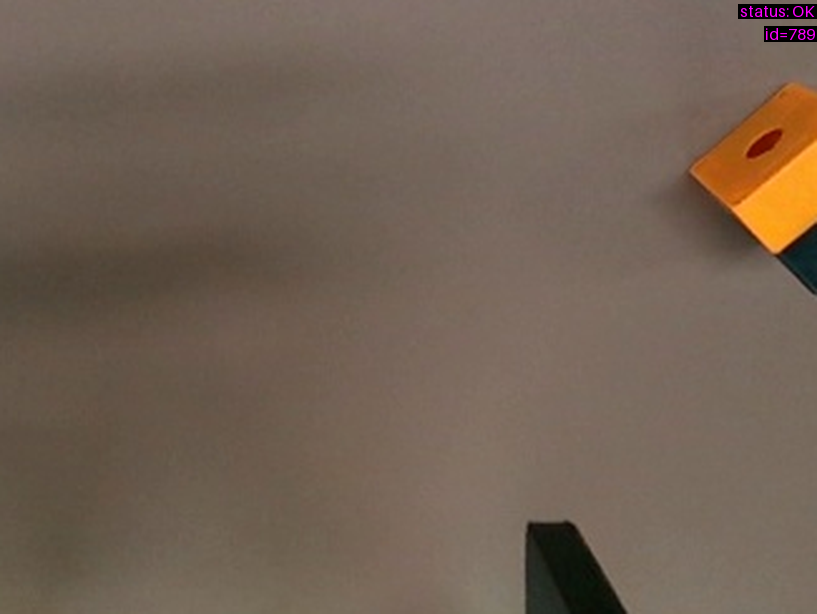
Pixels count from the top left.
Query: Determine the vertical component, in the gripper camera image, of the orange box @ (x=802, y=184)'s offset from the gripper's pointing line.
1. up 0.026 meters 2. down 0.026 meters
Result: 1. up 0.026 meters
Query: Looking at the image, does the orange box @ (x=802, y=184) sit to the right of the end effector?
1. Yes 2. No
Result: 1. Yes
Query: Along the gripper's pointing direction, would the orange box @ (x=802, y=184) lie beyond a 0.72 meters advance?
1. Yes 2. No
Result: 2. No
